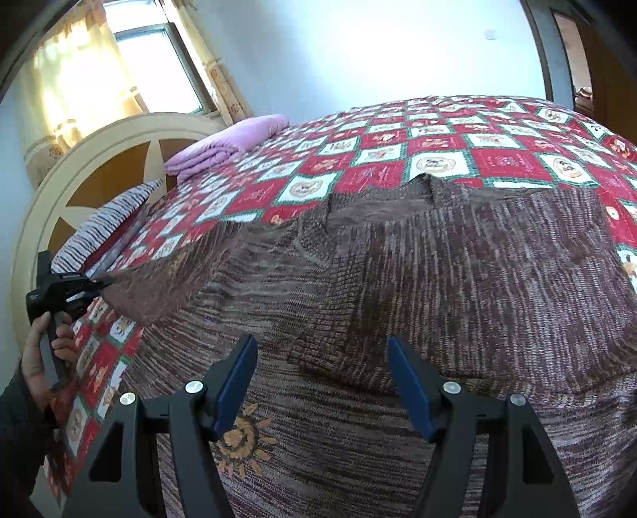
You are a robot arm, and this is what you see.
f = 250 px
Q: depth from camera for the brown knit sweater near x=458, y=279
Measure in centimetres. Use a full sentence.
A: In camera coordinates, the brown knit sweater near x=458, y=279 has a depth of 13.0 cm.
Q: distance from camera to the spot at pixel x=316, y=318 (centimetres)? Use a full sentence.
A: The spot at pixel x=316, y=318 appears at a camera distance of 15.2 cm.
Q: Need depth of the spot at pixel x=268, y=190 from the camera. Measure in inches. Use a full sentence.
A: In this image, the depth of the spot at pixel x=268, y=190 is roughly 15.3 in.
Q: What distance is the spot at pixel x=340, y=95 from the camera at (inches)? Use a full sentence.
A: In this image, the depth of the spot at pixel x=340, y=95 is roughly 61.5 in.
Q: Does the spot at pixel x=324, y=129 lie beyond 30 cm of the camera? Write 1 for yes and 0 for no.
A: 1
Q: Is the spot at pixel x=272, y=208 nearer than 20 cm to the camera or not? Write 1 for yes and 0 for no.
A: 0
